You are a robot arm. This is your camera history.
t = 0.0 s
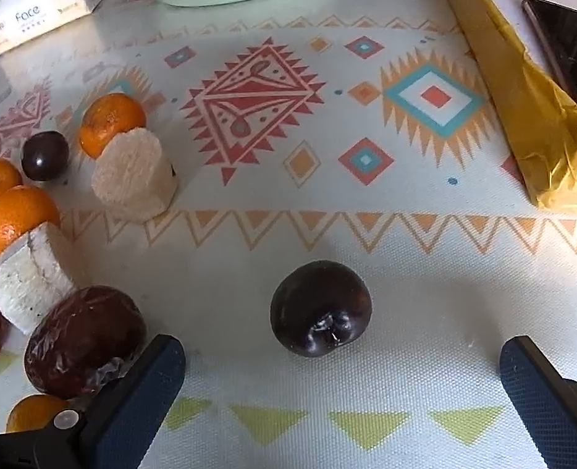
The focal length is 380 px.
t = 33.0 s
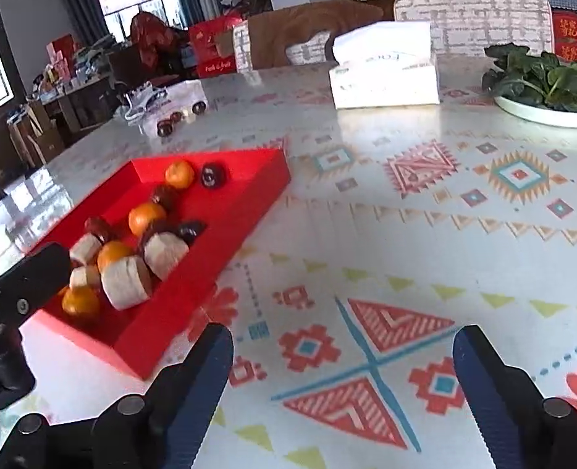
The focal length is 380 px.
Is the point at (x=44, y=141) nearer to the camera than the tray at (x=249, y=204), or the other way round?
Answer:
tray at (x=249, y=204)
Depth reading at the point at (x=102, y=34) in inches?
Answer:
187.1
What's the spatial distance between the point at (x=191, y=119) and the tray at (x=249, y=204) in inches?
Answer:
16.4
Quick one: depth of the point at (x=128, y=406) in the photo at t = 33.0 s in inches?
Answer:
2.9
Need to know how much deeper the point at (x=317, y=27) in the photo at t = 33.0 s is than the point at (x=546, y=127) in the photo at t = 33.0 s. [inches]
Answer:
23.2
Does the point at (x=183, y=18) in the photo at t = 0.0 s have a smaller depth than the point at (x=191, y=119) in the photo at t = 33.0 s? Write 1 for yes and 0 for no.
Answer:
1
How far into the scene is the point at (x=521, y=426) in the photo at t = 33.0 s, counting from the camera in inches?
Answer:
2.4
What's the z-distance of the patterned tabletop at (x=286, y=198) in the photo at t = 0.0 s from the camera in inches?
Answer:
5.7
